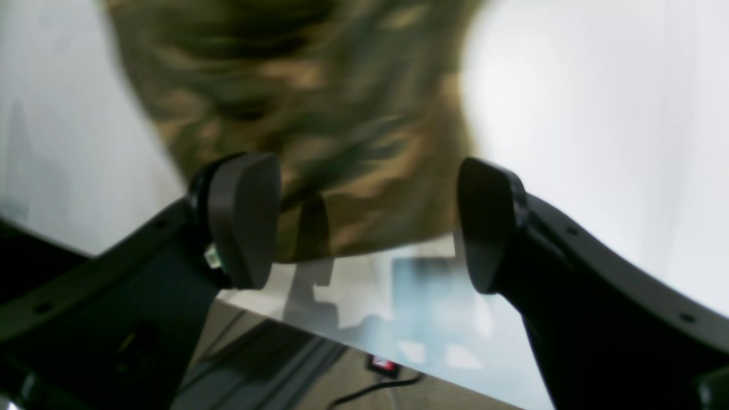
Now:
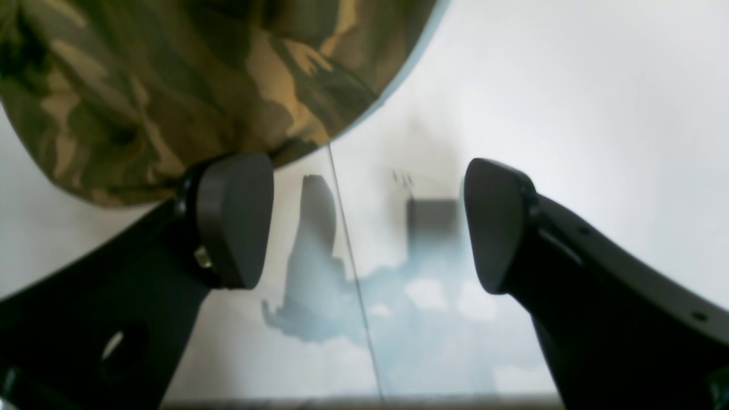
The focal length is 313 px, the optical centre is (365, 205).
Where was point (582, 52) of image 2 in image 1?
out of view
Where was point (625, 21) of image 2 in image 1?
out of view
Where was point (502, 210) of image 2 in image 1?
on the gripper
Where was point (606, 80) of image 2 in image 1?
out of view
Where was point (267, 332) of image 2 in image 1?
[463, 286]
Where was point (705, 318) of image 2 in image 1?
on the gripper
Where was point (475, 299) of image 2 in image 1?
out of view
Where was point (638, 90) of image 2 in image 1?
out of view
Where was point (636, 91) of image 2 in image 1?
out of view
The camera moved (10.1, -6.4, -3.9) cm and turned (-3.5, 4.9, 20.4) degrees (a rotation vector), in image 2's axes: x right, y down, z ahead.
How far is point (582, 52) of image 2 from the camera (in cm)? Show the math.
Match in image 1: out of view, so can't triangulate
Estimated depth ~ 13.0 cm
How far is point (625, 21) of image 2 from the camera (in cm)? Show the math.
Match in image 1: out of view, so can't triangulate
Estimated depth ~ 12.6 cm
